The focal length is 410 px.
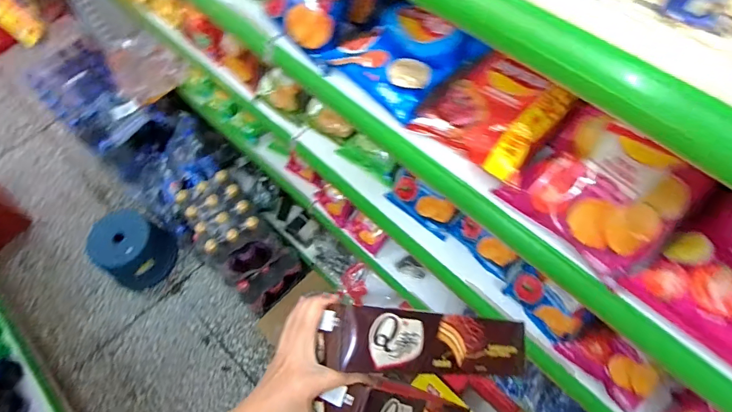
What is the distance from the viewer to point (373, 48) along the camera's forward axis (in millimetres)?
557

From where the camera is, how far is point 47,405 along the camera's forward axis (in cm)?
123.9

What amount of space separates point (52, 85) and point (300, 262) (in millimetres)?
1034

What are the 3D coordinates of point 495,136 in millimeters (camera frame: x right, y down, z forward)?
(150, -81, 489)

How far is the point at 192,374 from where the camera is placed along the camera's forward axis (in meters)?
1.432

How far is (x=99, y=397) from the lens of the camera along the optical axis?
1370 mm

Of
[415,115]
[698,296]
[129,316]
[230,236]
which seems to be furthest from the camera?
[129,316]

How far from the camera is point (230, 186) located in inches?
46.14

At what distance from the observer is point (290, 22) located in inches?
23.74

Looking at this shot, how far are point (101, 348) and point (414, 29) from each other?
1.538 metres

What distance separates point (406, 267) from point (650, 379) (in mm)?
550

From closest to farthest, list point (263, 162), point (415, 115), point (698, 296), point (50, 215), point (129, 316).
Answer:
point (698, 296) → point (415, 115) → point (263, 162) → point (129, 316) → point (50, 215)

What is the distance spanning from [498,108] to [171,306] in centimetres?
144.6

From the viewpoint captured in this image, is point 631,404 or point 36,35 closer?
point 631,404

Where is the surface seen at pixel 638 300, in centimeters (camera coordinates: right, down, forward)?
(29.1, 10.1, 45.2)

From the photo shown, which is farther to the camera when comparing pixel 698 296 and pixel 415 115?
pixel 415 115

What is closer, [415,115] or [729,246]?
[729,246]

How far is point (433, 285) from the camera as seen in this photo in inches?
41.40

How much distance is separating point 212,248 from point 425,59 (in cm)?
80.1

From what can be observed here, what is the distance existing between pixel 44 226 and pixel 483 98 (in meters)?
1.909

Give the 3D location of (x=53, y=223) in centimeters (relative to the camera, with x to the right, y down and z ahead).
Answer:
(-130.1, 7.3, 168.1)

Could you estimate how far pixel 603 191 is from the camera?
446 millimetres

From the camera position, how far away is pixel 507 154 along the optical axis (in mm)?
483
